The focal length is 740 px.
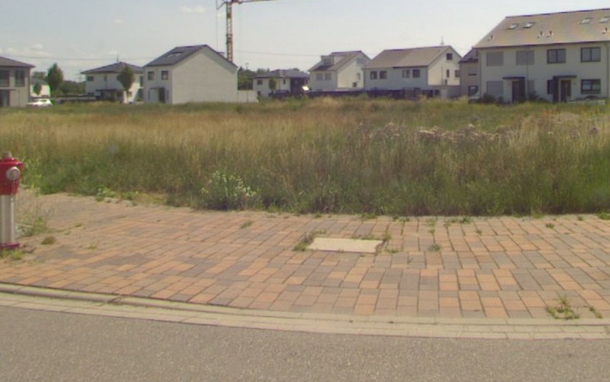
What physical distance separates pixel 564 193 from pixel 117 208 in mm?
5854

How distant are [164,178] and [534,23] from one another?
70125 millimetres

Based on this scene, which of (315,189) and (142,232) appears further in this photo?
(315,189)

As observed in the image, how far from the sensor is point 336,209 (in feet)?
31.3

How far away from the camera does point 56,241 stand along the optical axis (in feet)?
27.1

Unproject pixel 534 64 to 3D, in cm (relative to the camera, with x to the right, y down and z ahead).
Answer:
(2265, -1187, 7113)

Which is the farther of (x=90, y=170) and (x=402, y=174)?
(x=90, y=170)

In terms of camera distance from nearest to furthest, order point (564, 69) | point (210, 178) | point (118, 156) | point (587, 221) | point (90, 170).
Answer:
point (587, 221) < point (210, 178) < point (90, 170) < point (118, 156) < point (564, 69)

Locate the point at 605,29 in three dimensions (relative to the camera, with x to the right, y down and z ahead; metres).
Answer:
(28.48, -14.65, 67.75)

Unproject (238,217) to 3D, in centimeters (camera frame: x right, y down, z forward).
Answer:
(-80, 29, 931)

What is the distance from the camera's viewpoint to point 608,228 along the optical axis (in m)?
8.24

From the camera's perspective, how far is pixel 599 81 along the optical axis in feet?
219

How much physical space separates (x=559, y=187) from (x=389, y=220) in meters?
2.52

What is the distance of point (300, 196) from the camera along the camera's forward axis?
32.3 ft

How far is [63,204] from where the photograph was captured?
35.2ft

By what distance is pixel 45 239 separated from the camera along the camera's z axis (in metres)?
8.19

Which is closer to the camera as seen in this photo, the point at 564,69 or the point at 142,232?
the point at 142,232

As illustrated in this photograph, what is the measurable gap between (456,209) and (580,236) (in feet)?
5.30

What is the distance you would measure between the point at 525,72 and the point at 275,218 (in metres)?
67.5

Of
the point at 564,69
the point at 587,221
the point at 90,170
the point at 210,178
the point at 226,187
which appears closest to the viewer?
the point at 587,221

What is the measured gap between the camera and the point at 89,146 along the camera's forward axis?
15018 millimetres

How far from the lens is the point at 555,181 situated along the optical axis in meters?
9.60

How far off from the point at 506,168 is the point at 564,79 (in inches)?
2519
